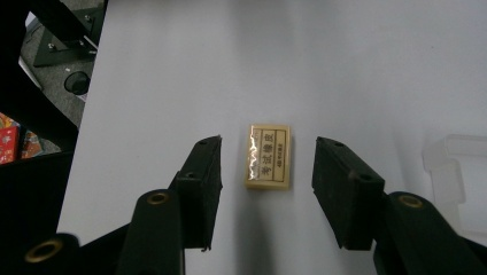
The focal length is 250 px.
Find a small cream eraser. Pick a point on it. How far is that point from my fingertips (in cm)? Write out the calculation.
Where the fingertips would meet: at (262, 152), depth ≈ 11.2 cm
Small cream eraser: at (268, 163), depth ≈ 12.5 cm
Forward = object depth - fingertip depth = 12.5 - 11.2 = 1.3 cm
Right of the fingertips ≈ 0.4 cm
Down from the fingertips ≈ 0.6 cm
Total distance = √(forward² + right² + down²) = √(1.3² + 0.4² + 0.6²) = 1.5 cm
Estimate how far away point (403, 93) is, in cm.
14.5
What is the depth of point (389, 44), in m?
0.16
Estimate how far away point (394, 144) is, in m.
0.14
